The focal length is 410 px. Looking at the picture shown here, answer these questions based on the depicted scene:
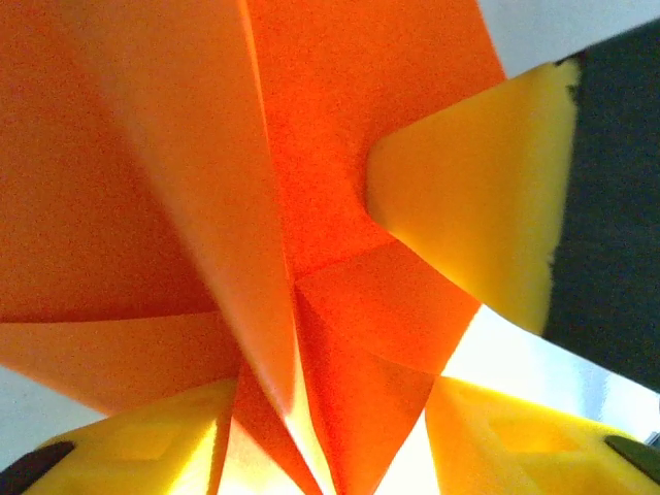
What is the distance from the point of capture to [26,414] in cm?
7.9

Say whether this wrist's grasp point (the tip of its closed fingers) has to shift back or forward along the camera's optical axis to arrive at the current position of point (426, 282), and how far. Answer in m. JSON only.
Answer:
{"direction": "forward", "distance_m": 0.025}

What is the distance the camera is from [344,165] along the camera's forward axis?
0.11 m

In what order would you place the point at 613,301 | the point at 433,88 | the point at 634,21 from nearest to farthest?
the point at 613,301, the point at 433,88, the point at 634,21

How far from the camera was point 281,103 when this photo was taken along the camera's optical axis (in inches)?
3.88

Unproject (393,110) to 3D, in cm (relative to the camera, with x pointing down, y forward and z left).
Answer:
(-3.8, 11.3, -1.7)

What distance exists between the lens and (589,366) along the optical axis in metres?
0.25

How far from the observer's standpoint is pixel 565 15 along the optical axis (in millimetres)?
146

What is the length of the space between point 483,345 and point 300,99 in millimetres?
126

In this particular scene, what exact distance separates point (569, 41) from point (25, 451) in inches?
8.07

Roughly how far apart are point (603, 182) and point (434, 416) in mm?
58

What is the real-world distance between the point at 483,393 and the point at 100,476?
2.64 inches

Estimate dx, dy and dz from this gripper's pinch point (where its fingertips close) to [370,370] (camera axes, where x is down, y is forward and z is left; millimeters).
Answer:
(-4, 6, -8)

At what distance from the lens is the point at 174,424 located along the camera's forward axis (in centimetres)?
7.0

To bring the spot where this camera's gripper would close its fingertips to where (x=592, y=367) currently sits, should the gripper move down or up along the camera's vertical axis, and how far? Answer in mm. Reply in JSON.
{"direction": "down", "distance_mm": 40}

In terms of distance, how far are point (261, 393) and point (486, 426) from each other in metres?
0.05

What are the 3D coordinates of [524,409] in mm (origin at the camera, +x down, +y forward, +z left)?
(29, 72, -35)

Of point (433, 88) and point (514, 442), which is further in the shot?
point (433, 88)

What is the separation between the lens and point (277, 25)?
92mm

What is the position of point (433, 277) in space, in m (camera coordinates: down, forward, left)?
(0.009, 0.119, -0.030)

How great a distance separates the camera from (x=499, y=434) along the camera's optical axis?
6.9cm

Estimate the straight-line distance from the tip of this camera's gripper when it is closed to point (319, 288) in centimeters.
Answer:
3.0

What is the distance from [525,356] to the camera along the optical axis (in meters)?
0.19

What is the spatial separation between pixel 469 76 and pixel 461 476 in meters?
0.11

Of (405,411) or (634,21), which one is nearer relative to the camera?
(405,411)

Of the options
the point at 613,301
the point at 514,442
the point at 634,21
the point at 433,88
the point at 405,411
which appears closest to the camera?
the point at 613,301

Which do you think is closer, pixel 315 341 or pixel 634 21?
pixel 315 341
